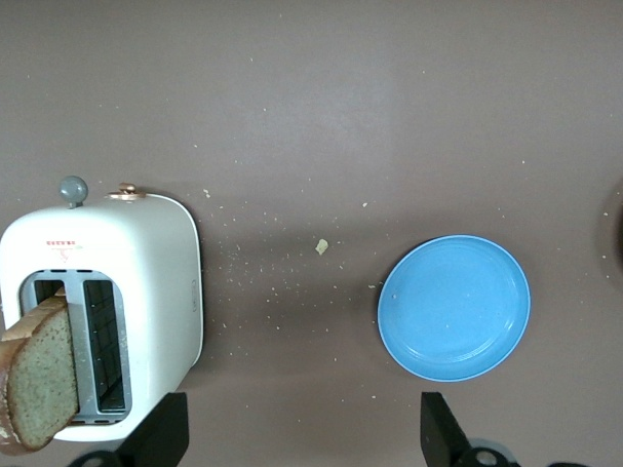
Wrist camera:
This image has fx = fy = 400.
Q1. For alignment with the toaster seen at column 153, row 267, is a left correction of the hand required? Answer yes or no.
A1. Yes.

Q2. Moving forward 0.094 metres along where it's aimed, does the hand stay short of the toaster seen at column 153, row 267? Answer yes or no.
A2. Yes.

